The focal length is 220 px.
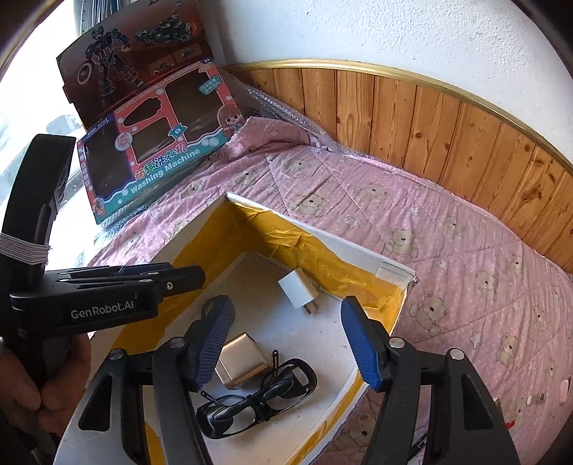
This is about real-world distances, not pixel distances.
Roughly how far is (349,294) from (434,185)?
348mm

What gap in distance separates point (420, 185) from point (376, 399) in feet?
1.371

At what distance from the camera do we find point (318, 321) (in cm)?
26.3

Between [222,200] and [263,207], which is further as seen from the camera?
[222,200]

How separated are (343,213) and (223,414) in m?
0.353

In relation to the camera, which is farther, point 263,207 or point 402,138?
point 402,138

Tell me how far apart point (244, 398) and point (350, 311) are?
19.8cm

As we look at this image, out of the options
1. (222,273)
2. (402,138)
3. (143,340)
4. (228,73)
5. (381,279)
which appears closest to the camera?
(381,279)

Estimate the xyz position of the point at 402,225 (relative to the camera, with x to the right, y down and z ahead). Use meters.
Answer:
(0.202, -0.029, 0.345)

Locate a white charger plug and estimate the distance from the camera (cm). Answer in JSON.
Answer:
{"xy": [299, 288], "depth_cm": 27.3}

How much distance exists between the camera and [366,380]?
0.239ft

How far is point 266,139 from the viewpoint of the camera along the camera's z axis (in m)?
0.501

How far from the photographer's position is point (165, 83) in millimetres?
421

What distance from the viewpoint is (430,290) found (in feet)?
0.871

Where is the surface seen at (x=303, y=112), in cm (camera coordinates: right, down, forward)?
(4.5, -34.1, 50.8)

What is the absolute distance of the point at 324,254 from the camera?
220mm

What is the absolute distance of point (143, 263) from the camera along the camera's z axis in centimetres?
35.3

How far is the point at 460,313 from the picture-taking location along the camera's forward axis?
23.3 cm
